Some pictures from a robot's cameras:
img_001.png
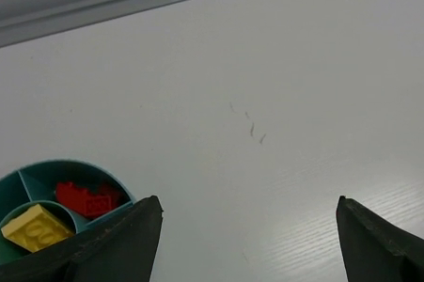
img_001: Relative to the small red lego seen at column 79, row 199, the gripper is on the right.
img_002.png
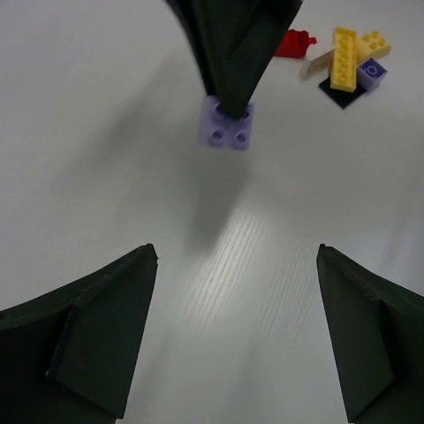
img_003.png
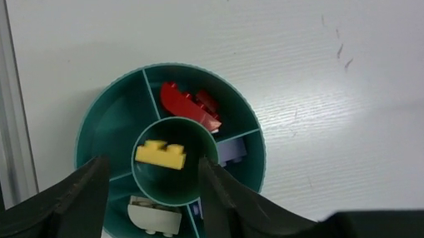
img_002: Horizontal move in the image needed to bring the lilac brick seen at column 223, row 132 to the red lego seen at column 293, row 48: right.
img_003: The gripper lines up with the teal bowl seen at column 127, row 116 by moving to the left.
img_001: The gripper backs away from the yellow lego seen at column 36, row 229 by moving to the right.
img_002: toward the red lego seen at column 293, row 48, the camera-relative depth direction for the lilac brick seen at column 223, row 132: farther
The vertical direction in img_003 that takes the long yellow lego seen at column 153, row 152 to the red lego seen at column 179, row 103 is up.
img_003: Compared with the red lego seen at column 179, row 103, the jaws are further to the left in the image.
